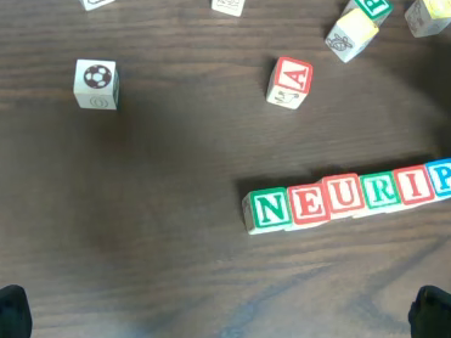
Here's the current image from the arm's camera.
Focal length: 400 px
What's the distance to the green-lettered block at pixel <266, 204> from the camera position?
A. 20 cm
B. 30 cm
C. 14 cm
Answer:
B.
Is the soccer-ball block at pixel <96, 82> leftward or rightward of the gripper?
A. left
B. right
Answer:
A.
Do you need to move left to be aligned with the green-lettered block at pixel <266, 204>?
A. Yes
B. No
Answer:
B.
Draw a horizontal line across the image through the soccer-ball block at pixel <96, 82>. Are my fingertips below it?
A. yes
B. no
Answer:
A.
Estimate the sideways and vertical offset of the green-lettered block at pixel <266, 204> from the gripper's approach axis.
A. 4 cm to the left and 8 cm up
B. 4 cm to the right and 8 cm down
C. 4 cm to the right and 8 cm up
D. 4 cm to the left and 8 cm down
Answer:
B.
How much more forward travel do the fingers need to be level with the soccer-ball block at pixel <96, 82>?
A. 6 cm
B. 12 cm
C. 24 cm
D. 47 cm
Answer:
C.
